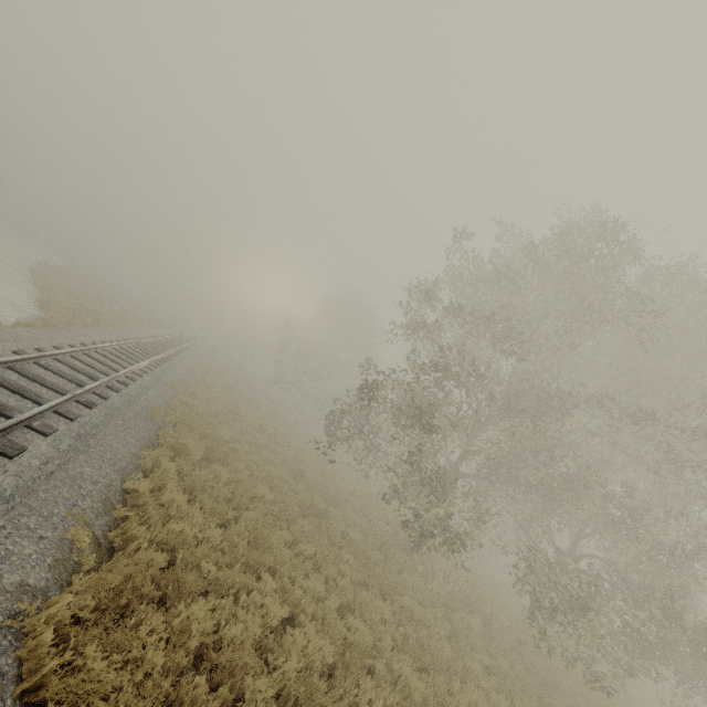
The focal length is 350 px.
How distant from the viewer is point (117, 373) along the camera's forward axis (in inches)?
485

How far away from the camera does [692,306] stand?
557 inches

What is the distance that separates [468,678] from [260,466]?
9.57 m

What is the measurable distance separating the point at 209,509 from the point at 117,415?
410cm

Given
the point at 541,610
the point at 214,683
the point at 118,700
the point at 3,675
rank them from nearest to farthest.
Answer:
1. the point at 3,675
2. the point at 118,700
3. the point at 214,683
4. the point at 541,610

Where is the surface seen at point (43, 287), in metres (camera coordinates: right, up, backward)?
(-19.24, 4.08, -21.95)

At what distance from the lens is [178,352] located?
93.1ft

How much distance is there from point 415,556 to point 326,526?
548 cm

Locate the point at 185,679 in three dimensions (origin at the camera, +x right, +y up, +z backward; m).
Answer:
(-2.09, -4.05, -4.39)

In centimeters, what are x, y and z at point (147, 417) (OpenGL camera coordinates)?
(-664, -205, -1140)

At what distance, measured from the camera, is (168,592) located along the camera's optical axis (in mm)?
5453

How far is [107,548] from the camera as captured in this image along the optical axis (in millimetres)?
5793

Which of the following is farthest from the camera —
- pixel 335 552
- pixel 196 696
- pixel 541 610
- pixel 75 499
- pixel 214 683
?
pixel 541 610

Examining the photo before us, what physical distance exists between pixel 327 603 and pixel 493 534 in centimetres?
692

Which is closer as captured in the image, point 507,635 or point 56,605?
point 56,605

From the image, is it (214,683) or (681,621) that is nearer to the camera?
(214,683)

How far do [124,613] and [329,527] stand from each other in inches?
299

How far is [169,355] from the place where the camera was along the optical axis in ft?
81.2

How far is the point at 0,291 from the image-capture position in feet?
57.0

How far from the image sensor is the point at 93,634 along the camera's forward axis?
13.4ft

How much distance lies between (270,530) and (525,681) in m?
8.42

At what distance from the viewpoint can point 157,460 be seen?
30.9 ft

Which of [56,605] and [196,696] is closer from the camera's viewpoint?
[56,605]
